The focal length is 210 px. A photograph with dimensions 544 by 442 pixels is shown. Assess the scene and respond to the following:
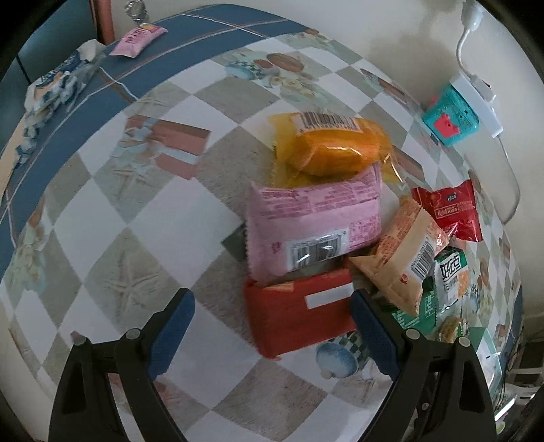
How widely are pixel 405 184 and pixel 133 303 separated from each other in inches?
10.50

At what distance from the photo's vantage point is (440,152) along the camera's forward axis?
227 millimetres

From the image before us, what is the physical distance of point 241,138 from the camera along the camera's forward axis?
0.521 feet

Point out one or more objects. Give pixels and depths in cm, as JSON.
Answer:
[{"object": "red packet", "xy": [299, 311], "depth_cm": 11.1}]

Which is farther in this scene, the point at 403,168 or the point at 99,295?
the point at 403,168

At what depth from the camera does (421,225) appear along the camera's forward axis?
0.134 m

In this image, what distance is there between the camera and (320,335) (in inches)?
4.28

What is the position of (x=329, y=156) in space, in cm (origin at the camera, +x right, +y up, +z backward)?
(3.9, 5.2, -13.1)

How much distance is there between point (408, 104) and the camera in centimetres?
24.2

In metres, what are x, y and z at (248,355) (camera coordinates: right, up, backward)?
(-0.015, -0.081, -0.121)

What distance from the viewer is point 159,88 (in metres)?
0.158

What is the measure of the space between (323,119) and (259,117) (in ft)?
0.216

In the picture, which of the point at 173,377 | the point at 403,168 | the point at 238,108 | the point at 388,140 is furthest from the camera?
the point at 403,168

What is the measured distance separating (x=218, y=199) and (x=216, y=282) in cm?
5.7

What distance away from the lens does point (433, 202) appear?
16.1 centimetres

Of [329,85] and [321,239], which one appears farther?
[329,85]

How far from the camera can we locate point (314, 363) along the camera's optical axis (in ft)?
0.418

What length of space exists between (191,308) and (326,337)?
79 millimetres
